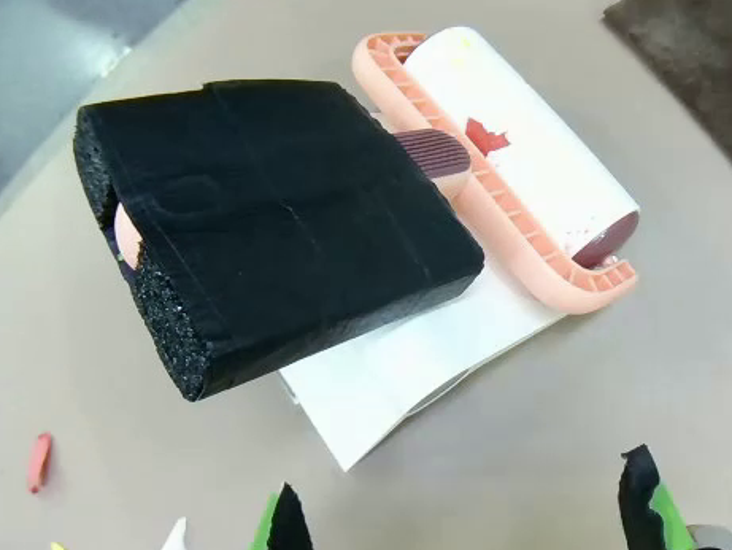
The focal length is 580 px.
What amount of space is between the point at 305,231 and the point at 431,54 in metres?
0.113

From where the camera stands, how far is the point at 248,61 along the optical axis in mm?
298

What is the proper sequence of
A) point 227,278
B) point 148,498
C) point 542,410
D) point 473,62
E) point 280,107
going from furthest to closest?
point 148,498, point 542,410, point 473,62, point 280,107, point 227,278

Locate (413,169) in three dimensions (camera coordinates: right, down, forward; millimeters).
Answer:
(13, -30, 162)

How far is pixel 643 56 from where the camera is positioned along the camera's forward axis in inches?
9.59

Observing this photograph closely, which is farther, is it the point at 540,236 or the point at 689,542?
the point at 540,236

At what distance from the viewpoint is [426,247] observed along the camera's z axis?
0.483 feet

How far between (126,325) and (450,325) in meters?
0.187

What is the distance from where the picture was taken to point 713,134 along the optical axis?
0.225m

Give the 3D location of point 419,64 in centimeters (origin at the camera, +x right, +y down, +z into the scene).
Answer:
(2.0, -8.0, 20.9)

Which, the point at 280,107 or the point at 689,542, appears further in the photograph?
the point at 280,107

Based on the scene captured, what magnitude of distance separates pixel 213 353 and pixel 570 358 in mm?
167

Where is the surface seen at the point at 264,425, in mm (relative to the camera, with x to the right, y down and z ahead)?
(-47, 68, 253)

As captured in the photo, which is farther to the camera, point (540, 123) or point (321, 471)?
point (321, 471)

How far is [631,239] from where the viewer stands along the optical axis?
22.9cm

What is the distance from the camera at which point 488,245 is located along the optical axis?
191mm

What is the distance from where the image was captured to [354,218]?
141mm

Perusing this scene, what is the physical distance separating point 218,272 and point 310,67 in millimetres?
201

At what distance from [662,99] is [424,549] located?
230 mm

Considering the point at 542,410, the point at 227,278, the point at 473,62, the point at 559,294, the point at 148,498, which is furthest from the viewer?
the point at 148,498

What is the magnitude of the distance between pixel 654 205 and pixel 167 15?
134.6cm

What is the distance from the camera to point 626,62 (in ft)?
0.806

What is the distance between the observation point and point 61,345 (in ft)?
0.961
